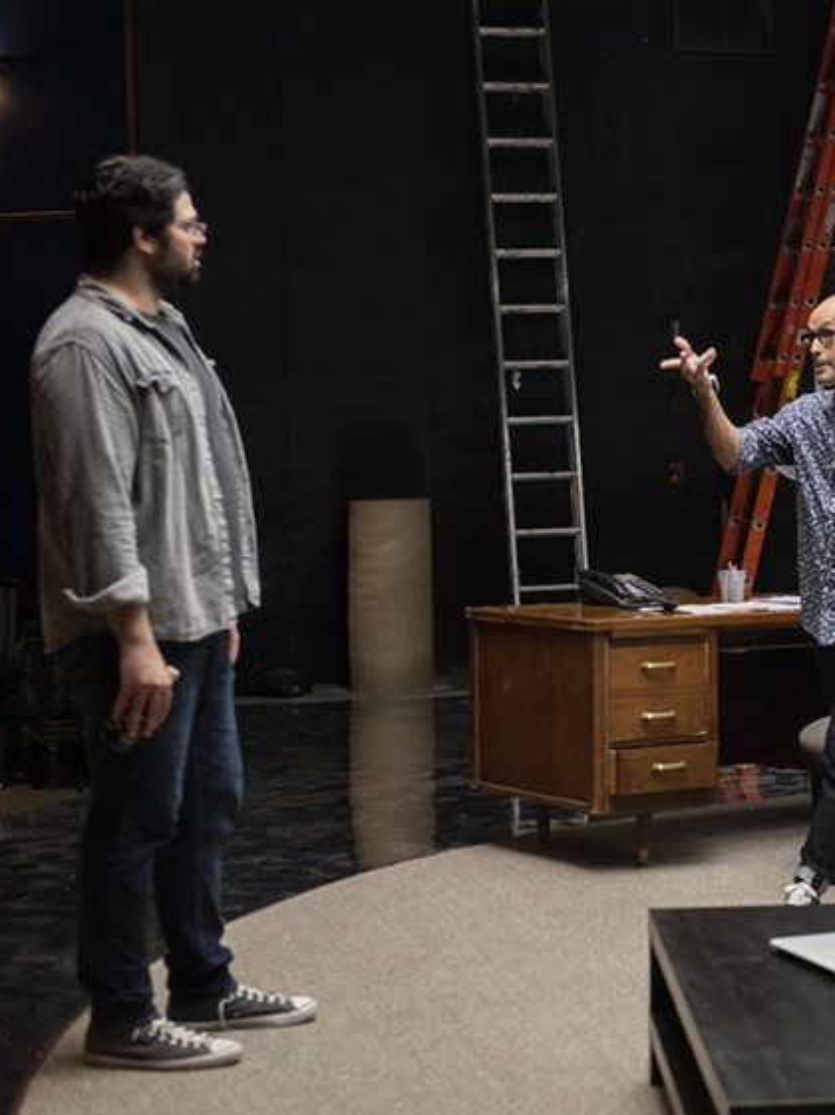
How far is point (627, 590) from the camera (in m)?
5.85
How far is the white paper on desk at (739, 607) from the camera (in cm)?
589.8
